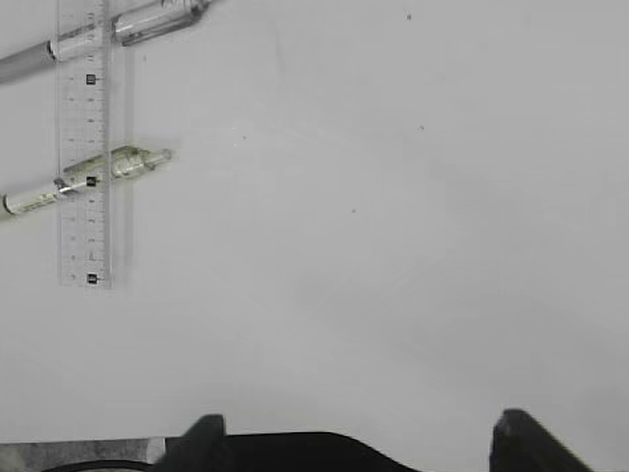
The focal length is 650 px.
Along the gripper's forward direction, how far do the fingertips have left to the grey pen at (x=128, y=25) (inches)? That'd be 10.0 in.
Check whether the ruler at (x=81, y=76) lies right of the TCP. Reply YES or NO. NO
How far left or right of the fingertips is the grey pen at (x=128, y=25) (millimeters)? Should be 108 mm left.
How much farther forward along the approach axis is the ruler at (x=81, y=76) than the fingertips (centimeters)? About 24.9 cm.
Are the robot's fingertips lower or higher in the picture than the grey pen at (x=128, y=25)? In the picture, the robot's fingertips appear lower than the grey pen at (x=128, y=25).
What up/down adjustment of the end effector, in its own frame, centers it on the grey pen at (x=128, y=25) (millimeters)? Go 59 mm up.
